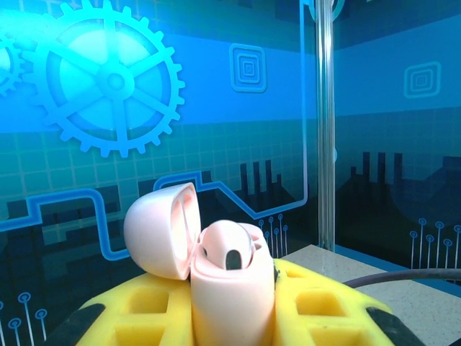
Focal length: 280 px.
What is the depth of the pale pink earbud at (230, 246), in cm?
7.0
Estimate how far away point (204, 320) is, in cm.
6.1
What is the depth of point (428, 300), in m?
0.591
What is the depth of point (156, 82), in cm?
58.2
